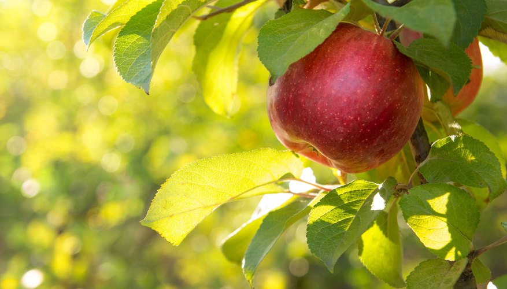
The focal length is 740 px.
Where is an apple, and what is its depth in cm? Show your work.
Position in the image: (348, 101)
Edge pixels: (273, 129), (418, 74)
Apparent size = √((418 - 273)² + (129 - 74)²) = 155 px
Real size ≈ 7.3 cm
Distance = focal length × real size / apparent size = 740 × 7.3 / 155 = 34.9 cm
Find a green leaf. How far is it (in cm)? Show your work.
Position in the image: (214, 188)
Edge pixels: (141, 222), (291, 152)
Apparent size = √((291 - 141)² + (222 - 152)²) = 166 px
Real size ≈ 8.5 cm
Distance = focal length × real size / apparent size = 740 × 8.5 / 166 = 37.9 cm
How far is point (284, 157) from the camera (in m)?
0.400
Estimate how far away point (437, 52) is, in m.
0.331
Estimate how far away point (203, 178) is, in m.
0.374
